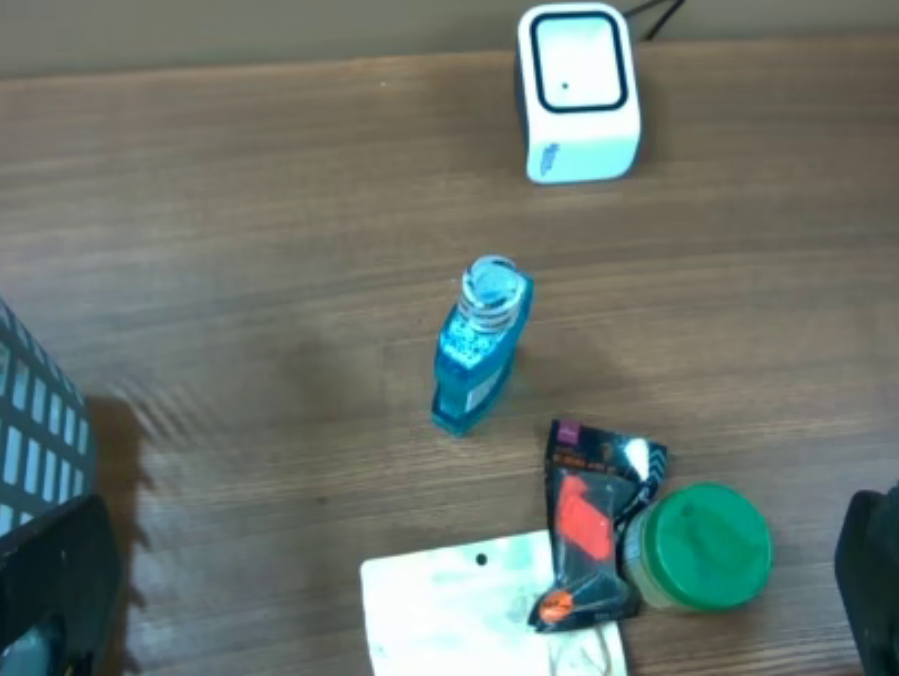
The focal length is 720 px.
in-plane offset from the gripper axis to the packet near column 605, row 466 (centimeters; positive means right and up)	(8.2, -24.7)
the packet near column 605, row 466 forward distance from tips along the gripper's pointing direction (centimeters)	30.0
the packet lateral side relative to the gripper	right
